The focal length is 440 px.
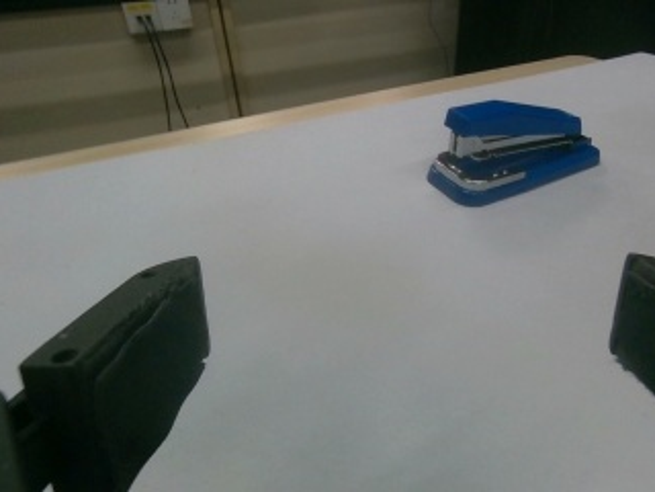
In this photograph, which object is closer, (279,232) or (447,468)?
(447,468)

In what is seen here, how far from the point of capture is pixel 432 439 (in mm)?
163

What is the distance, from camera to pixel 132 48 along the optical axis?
1263mm

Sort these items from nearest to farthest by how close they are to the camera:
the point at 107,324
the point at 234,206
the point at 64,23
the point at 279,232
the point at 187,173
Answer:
1. the point at 107,324
2. the point at 279,232
3. the point at 234,206
4. the point at 187,173
5. the point at 64,23

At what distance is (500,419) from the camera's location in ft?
0.548

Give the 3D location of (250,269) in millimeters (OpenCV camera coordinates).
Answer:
(-43, 13, 254)

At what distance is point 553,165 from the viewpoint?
310mm

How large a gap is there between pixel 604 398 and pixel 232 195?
10.08 inches

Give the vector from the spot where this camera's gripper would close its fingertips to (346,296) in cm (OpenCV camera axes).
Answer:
(-0.9, 2.0, 11.9)

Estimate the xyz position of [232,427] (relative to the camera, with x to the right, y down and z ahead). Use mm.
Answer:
(-37, 71, 176)

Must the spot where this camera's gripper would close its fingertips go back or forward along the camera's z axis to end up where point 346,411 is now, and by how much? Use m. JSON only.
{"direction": "forward", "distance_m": 0.065}

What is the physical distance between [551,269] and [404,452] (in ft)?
0.444

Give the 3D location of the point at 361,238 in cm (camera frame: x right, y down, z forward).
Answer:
(2.1, -0.4, 27.0)

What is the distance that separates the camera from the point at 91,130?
4.325 feet

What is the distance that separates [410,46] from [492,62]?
0.421 meters

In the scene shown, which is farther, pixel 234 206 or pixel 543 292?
pixel 234 206

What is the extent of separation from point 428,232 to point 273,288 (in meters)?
0.101

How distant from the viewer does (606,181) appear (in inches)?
12.01

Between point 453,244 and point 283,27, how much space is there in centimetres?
138.0

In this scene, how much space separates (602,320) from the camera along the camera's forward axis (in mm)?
202

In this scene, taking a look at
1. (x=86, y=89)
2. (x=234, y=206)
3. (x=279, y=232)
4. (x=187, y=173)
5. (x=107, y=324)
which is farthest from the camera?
(x=86, y=89)

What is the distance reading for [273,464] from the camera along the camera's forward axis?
0.162m

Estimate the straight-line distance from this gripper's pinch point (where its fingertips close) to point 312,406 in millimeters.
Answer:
94

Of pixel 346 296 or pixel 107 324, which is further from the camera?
pixel 346 296

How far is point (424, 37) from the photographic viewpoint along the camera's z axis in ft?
5.373

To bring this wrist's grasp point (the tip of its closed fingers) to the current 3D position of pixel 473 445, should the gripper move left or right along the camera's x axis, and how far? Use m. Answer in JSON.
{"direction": "right", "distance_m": 0.035}

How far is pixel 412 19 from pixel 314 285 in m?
1.617
